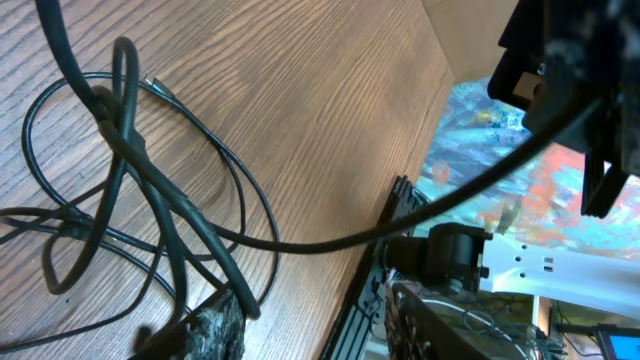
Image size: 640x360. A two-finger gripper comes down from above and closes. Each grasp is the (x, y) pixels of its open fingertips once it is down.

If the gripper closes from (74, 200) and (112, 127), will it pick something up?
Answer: No

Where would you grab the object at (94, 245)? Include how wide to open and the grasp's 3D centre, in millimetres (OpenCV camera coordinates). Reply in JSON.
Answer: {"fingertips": [[96, 206], [100, 283]], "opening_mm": 43, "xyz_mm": [-126, 36, 182]}

